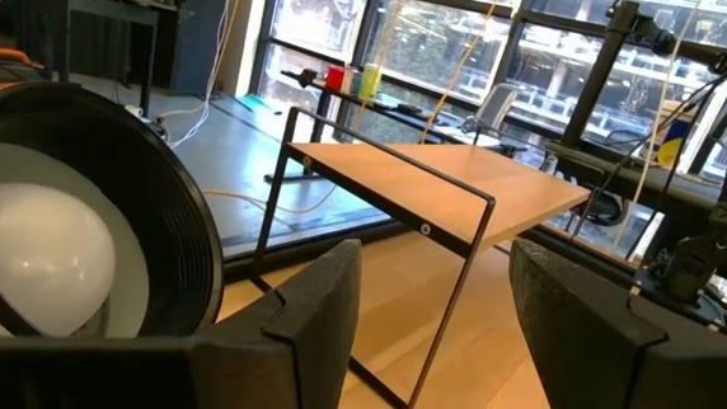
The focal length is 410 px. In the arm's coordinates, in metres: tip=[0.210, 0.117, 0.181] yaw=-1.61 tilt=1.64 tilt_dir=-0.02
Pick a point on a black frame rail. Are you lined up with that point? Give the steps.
Black frame rail: pixel (465, 249)
Spot straight below the gripper: below the image
Offset right in the image: about 0.056 m
Offset up in the image: about 0.142 m
Image right, in the arm's axes = (cos(yaw), sin(yaw)) = (cos(-1.61), sin(-1.61)) = (-0.039, -0.999)
Image up, in the arm's axes = (-sin(yaw), cos(yaw)) = (0.999, -0.039)
Move = offset right * image right + offset up * image up = 0.056 * (-0.039, -0.999) + 0.142 * (0.999, -0.039) = (0.140, -0.061) m
Target = tip + move = (0.210, 0.117) + (0.140, -0.061) = (0.350, 0.056) m
Length of the move = sqrt(0.140^2 + (-0.061)^2) = 0.153 m
Lined up (within 0.02 m)? 0.153 >= 0.02, so no
